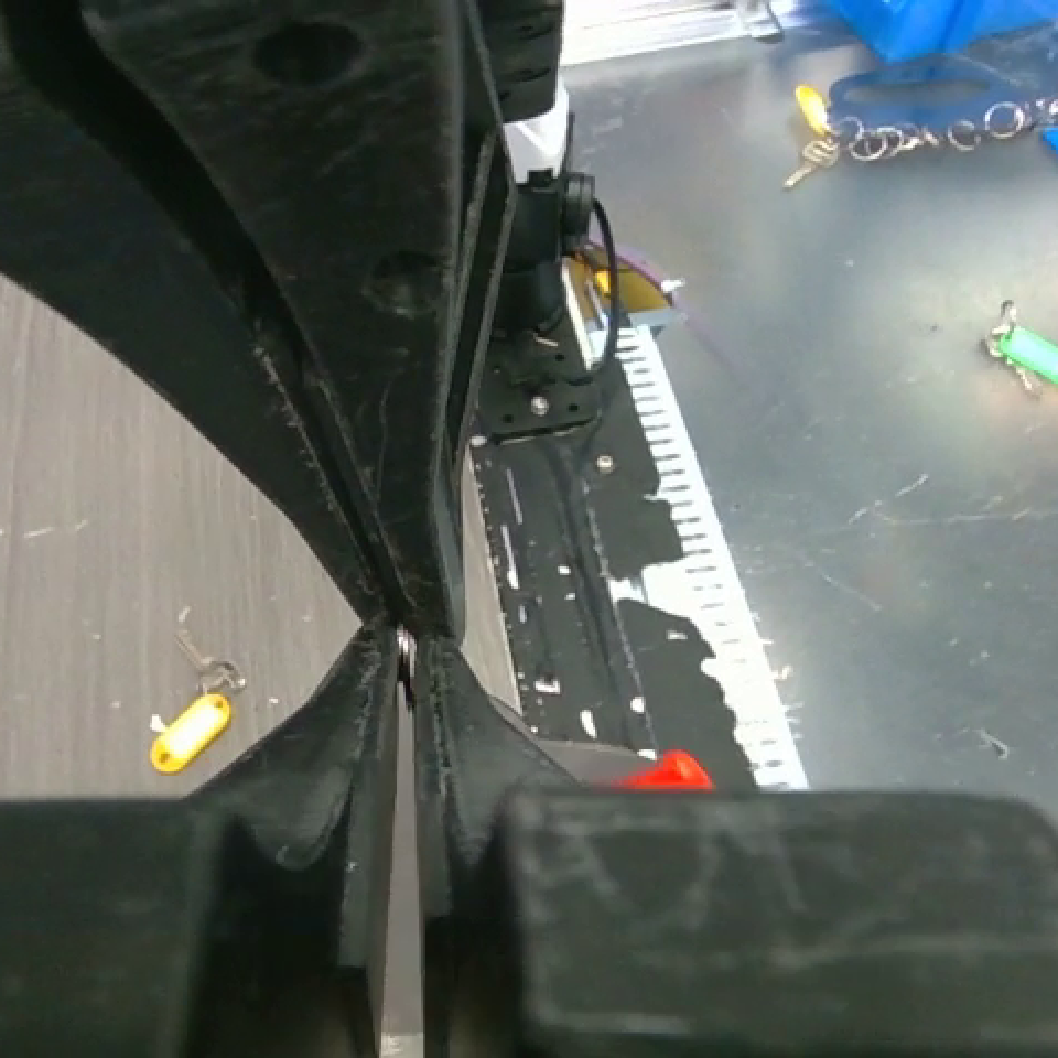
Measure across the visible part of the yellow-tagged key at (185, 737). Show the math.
Real size: about 5.1 cm
Opposite edges: (155, 768), (226, 698)
Size in pixels = sqrt((226 - 155)^2 + (768 - 698)^2) = 100 px
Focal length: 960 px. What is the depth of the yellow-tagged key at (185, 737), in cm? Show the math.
Depth = focal length * real size / size in pixels = 960 * 5.1 / 100 = 49.0 cm
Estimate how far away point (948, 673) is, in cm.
47.9
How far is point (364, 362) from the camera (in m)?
0.102
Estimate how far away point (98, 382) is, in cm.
63.5
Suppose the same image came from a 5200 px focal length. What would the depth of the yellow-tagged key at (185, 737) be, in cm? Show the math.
Depth = focal length * real size / size in pixels = 5200 * 5.1 / 100 = 265.2 cm
